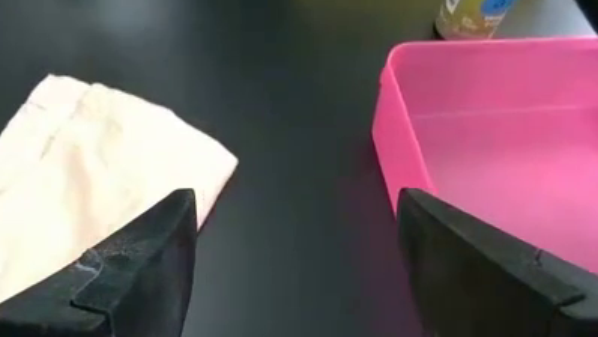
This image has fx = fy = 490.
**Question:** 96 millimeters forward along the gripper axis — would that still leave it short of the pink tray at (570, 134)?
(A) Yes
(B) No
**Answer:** A

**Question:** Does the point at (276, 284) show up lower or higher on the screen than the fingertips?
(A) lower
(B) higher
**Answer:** A

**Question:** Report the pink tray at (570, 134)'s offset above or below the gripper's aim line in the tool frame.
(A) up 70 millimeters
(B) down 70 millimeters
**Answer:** B

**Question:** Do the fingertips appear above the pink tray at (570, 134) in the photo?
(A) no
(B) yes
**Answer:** A

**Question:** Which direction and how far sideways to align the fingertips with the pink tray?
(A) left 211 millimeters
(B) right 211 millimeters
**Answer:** B

